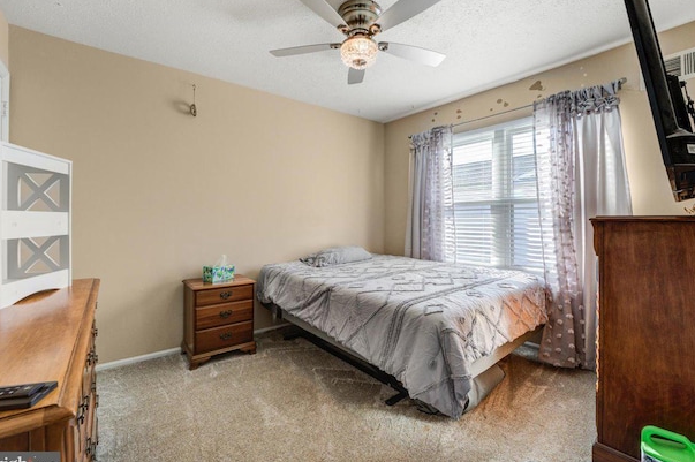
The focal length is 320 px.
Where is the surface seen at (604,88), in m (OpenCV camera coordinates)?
(1.94, -1.08, 2.42)

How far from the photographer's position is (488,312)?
6.54 feet

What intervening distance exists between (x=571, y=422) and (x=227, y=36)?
334 cm

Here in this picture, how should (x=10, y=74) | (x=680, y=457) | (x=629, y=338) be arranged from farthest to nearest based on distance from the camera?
(x=10, y=74) > (x=629, y=338) > (x=680, y=457)

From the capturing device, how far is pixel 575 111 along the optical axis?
2567 millimetres

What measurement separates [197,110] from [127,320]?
6.26 feet

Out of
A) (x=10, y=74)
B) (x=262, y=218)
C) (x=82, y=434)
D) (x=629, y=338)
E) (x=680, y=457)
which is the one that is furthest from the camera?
(x=262, y=218)

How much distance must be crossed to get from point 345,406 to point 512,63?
2.96 meters

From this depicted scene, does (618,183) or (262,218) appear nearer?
(618,183)

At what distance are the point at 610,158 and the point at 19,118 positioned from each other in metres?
4.25

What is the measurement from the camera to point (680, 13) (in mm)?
2068

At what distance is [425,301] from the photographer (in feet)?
6.46

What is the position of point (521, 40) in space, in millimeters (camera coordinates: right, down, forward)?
(1283, -1402, 2377)

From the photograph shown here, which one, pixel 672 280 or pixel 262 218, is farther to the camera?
pixel 262 218

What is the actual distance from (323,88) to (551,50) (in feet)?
6.49

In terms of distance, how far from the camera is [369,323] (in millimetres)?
2039

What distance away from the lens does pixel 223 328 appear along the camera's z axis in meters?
2.67

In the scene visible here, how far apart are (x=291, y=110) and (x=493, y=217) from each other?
2.42m

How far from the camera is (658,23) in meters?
2.18

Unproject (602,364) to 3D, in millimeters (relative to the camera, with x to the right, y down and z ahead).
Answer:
(1154, 606, 1450)

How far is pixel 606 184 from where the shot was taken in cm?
241

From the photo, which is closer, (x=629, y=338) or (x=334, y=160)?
(x=629, y=338)

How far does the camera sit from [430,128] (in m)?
3.77
